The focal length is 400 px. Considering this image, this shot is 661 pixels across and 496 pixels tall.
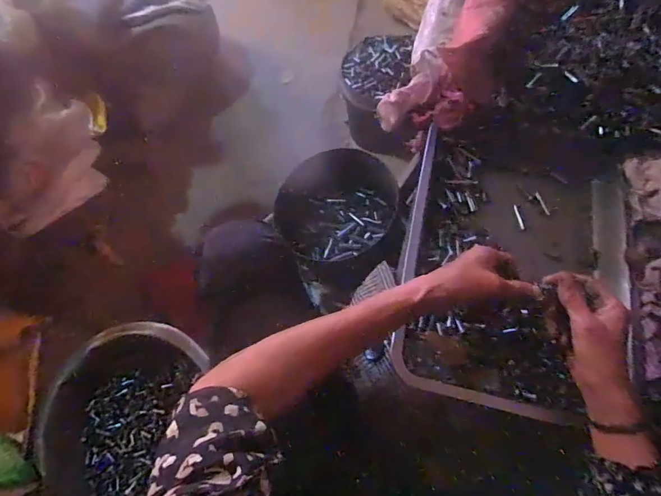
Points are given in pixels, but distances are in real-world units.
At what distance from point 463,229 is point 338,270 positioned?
10.52 inches

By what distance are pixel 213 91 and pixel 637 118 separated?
983 millimetres

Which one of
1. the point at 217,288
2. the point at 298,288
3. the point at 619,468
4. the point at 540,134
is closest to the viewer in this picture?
the point at 619,468

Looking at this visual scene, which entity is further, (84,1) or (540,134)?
(84,1)

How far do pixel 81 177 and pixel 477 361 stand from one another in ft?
2.831

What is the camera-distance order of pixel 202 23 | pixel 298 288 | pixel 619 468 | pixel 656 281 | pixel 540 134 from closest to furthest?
pixel 619 468 < pixel 656 281 < pixel 540 134 < pixel 298 288 < pixel 202 23

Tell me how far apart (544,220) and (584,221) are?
0.170 ft

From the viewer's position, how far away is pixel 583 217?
560 millimetres

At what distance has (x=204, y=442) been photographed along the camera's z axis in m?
0.293

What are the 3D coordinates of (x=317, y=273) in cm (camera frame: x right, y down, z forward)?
(-2.5, 4.9, 77.0)

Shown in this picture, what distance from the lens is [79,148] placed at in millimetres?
843

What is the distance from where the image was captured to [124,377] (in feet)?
2.692

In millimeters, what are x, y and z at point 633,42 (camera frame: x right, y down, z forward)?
(394, -266, 524)

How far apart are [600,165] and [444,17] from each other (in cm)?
33.4

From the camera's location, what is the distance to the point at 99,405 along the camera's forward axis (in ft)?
2.632

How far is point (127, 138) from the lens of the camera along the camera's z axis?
987 mm

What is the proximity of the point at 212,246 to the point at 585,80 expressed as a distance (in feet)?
2.337

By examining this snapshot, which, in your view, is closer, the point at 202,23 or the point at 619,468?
the point at 619,468

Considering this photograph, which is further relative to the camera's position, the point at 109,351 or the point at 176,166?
the point at 176,166

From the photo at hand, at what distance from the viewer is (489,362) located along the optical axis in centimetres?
46.0

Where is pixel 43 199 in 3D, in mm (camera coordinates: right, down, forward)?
(-593, -100, 834)

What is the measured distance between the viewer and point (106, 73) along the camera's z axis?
898mm

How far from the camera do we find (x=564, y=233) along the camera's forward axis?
572mm
